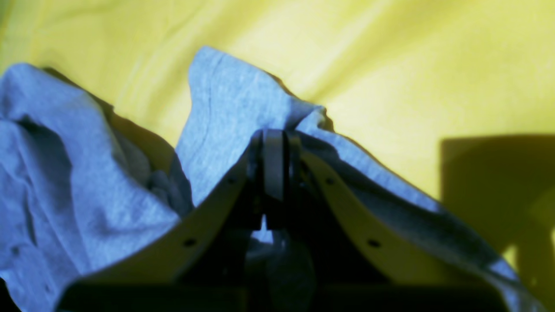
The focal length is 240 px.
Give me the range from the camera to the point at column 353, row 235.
~0.061 m

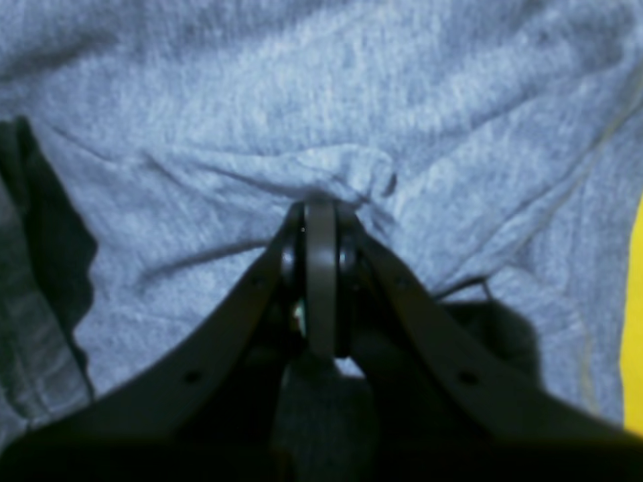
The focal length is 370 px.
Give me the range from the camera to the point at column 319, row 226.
~0.095 m

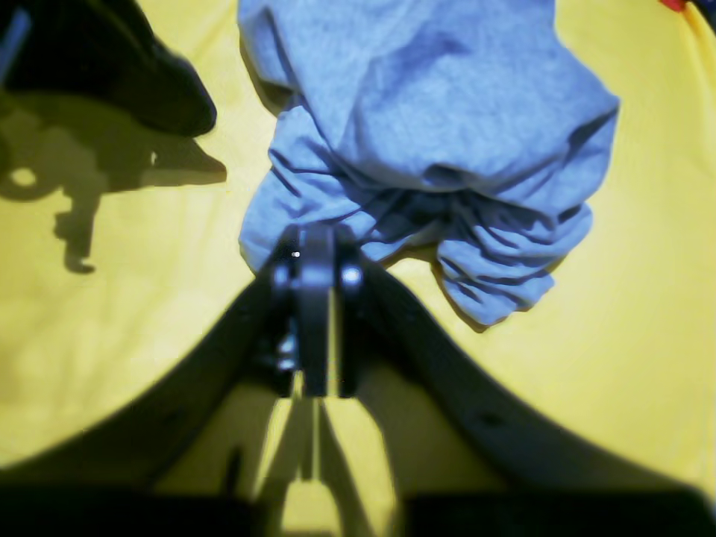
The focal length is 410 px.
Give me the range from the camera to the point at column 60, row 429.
~0.201 m

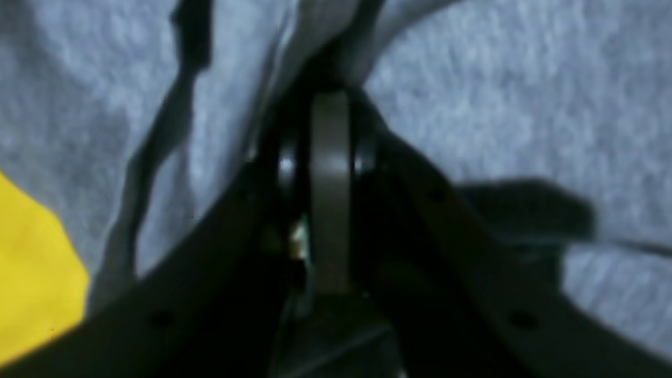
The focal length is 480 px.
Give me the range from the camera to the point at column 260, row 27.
~0.093 m

